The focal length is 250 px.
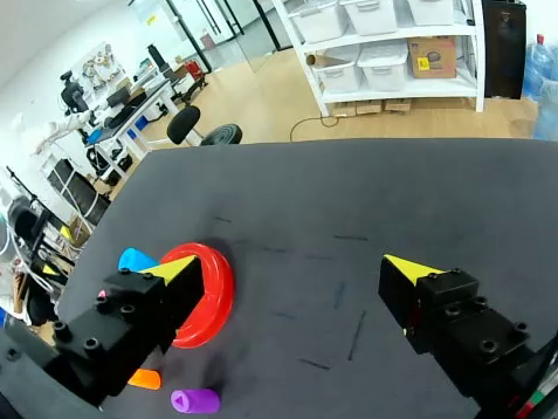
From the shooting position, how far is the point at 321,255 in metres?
0.306

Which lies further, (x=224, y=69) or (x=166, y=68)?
(x=224, y=69)

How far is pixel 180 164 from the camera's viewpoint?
2.049 feet

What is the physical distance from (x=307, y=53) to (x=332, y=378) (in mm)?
1613

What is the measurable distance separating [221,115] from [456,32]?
233.4 cm

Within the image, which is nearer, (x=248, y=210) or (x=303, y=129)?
(x=248, y=210)

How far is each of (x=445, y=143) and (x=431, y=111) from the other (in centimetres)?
132.7

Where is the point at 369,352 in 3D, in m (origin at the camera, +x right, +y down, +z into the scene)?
(0.086, 0.150, 0.210)

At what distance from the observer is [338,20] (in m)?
1.049

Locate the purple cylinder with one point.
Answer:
[193,400]

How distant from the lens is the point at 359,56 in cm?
127.7

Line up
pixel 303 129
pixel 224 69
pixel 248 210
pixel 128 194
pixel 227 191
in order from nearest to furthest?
pixel 248 210 → pixel 227 191 → pixel 128 194 → pixel 303 129 → pixel 224 69

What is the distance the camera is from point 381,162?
341mm

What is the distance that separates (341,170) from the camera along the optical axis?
370mm

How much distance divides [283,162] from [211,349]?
1.096 feet

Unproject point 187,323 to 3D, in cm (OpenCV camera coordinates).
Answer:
(-12.7, 16.1, 30.1)

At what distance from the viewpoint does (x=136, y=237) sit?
52.5 cm

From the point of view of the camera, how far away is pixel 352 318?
0.792ft
